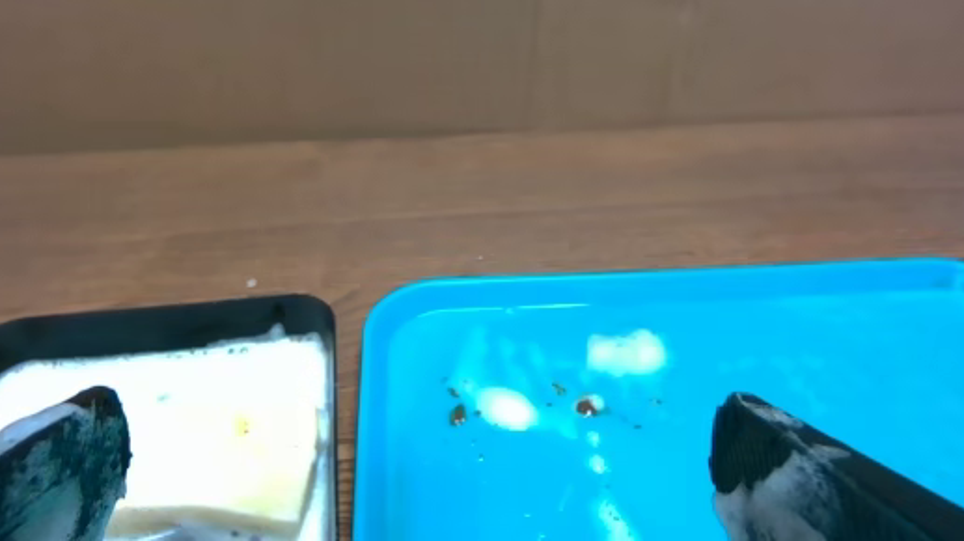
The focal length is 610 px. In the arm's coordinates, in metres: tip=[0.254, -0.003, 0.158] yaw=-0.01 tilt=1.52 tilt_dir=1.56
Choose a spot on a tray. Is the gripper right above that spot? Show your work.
Tray: pixel (867, 342)
Spot straight below the gripper: below the image
Offset right in the image ~ 0.256 m
Offset up in the image ~ 0.195 m
Image right, in the arm's axes = (cos(yaw), sin(yaw)) = (cos(-0.01), sin(-0.01)) = (1.000, -0.010)
Image up, in the arm's axes = (-sin(yaw), cos(yaw)) = (0.010, 1.000)
Move = offset right * image right + offset up * image up = 0.256 * (1.000, -0.010) + 0.195 * (0.010, 1.000) = (0.258, 0.192) m
Goal = tip + move = (0.254, -0.003) + (0.258, 0.192) = (0.512, 0.189) m
Length of the move = sqrt(0.258**2 + 0.192**2) = 0.322 m
Lined up (within 0.02 m)? 0.322 >= 0.02, so no
